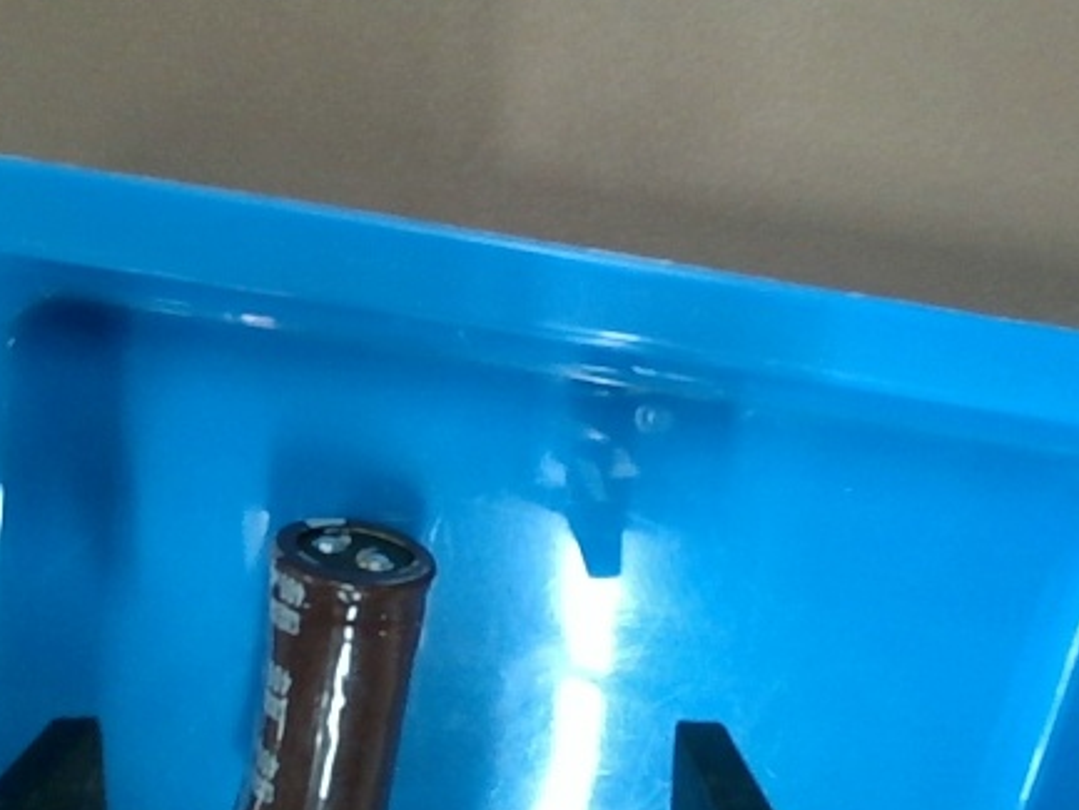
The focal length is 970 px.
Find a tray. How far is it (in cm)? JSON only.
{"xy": [394, 252], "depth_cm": 14.5}
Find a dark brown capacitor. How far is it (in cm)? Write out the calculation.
Pixel: (337, 709)
Endpoints: (263, 692), (402, 720)
Size in the image = √((402 − 263)² + (720 − 692)²) = 142 px
True size ≈ 2.5 cm
Distance = focal length × true size ÷ size in the image = 970 × 2.5 ÷ 142 = 17.1 cm
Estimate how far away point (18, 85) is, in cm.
17.1
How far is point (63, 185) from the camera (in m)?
0.144
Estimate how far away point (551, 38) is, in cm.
16.9
